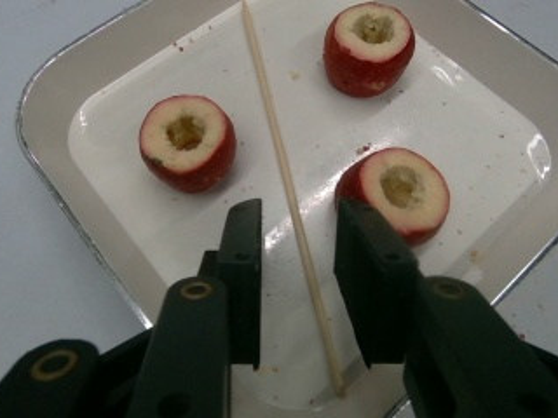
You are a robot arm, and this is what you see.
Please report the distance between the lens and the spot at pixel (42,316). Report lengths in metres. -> 0.113 metres
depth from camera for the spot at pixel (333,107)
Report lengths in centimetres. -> 13.9 centimetres
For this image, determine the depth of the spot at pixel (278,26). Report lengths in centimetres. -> 15.3 centimetres
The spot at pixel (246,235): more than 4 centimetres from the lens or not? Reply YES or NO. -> YES
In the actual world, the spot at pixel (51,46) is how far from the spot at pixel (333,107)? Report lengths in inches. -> 4.7 inches
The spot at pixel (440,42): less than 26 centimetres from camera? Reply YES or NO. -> YES
